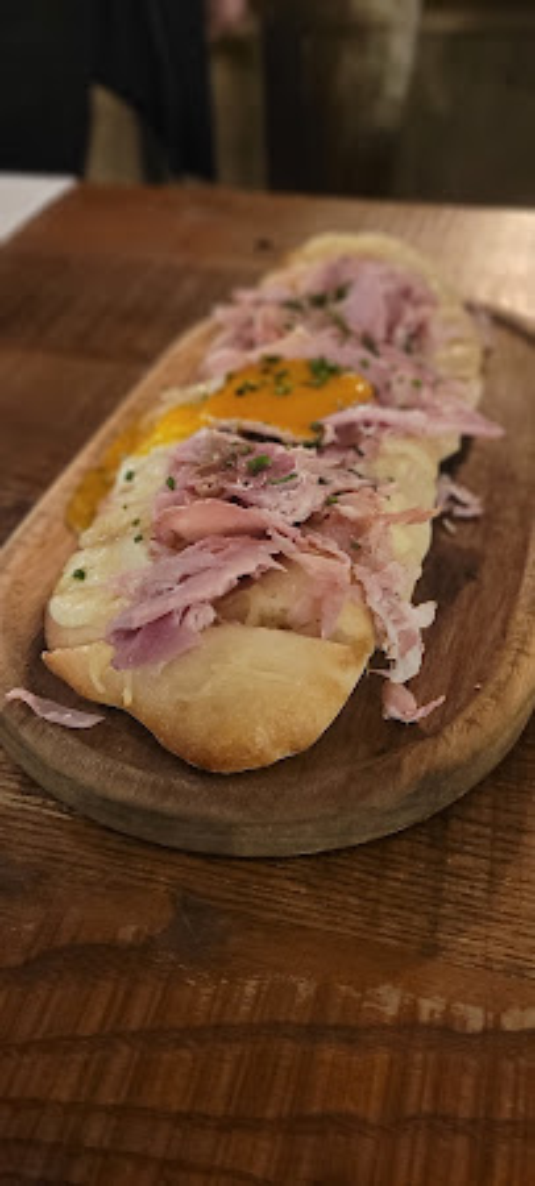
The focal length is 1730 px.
I'd like the distance from the camera to the bread crust @ x=259, y=647. [cm] Format: JSON

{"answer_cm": 65.8}

I'd like the distance from the camera to the spot at x=159, y=960. [cm] Format: JSON

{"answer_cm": 61.6}

I'd like the distance from the camera to the spot at x=254, y=641. [cm] Format: JSON

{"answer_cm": 66.0}

I'd like the distance from the camera to the spot at x=283, y=417. [cm] Format: JSON

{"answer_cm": 78.7}

I'd like the distance from the camera to the spot at x=191, y=699. [cm] Format: JSON

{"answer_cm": 64.9}

